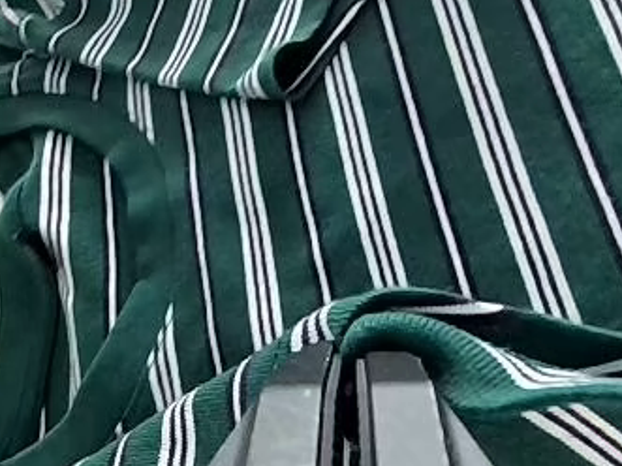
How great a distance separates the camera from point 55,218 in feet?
0.732

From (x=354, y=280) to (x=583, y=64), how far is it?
8.1 cm

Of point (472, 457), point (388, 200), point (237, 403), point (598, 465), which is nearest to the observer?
point (472, 457)

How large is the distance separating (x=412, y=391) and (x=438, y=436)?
0.012 m

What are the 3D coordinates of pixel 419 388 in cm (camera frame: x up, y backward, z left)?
(-2.2, -7.9, -1.6)

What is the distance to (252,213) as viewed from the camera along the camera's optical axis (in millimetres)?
191

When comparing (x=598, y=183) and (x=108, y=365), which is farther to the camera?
(x=108, y=365)

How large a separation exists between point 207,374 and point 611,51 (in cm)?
14.2

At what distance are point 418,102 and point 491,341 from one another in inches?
3.44

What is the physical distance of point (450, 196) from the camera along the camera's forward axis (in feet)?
0.515

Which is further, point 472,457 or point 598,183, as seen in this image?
point 598,183

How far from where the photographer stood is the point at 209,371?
0.578 feet

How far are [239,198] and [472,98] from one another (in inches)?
3.15

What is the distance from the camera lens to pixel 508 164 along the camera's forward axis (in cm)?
15.1

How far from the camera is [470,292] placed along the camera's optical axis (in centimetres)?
14.2

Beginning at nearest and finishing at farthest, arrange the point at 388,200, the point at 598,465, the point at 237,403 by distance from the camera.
the point at 598,465
the point at 237,403
the point at 388,200

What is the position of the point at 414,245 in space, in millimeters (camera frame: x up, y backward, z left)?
(-3, -158, -29)

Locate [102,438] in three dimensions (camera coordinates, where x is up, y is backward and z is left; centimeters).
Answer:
(-6.6, -18.2, 6.7)

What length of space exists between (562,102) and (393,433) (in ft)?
0.367

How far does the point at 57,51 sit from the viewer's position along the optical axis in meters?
0.258

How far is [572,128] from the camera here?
0.144 m

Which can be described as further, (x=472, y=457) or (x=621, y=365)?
(x=621, y=365)

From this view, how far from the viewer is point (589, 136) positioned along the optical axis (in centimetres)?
14.0
